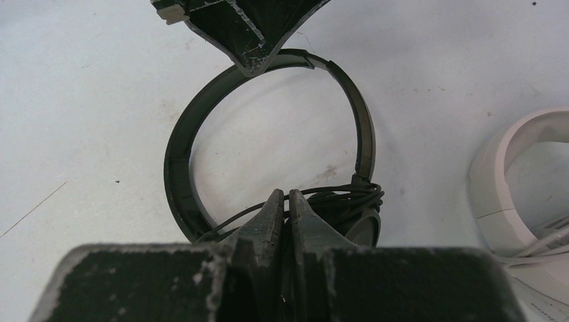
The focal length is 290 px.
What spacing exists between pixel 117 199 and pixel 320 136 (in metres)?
0.175

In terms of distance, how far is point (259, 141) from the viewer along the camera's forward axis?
252 mm

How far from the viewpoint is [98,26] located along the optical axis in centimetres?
24.5

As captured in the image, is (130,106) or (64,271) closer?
(64,271)

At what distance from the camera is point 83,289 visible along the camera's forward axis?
0.104 ft

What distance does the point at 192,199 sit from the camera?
0.751 feet

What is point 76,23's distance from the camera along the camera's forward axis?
24.2 cm

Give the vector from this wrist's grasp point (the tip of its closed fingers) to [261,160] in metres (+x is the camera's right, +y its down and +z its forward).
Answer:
(-0.021, -0.018, 0.100)

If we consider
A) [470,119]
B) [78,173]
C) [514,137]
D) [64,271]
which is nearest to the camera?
[64,271]

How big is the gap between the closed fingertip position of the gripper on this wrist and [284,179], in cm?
10.0

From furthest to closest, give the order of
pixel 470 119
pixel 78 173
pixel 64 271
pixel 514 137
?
1. pixel 470 119
2. pixel 514 137
3. pixel 78 173
4. pixel 64 271

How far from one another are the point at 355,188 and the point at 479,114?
21.9 centimetres

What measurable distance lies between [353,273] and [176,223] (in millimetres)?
220

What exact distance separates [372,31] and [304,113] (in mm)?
119

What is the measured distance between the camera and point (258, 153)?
0.819 ft

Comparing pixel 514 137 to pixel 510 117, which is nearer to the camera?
pixel 514 137

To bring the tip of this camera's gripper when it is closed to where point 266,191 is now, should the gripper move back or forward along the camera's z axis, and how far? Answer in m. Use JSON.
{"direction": "forward", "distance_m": 0.095}

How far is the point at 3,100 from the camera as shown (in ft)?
0.726

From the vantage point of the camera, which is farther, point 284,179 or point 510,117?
point 510,117

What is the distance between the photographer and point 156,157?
0.234 metres

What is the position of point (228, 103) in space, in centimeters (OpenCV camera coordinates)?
(-5.1, -5.1, 25.3)

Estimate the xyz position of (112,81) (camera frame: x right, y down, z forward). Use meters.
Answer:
(-0.146, -0.067, 0.239)

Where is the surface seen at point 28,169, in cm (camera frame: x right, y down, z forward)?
(-19.5, 0.6, 21.6)

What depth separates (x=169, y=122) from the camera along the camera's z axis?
24.1cm

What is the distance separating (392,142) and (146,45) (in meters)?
0.240

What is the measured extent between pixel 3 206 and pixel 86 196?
0.055 m

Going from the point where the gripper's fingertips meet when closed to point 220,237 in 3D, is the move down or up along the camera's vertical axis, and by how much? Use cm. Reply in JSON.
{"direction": "down", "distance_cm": 4.0}
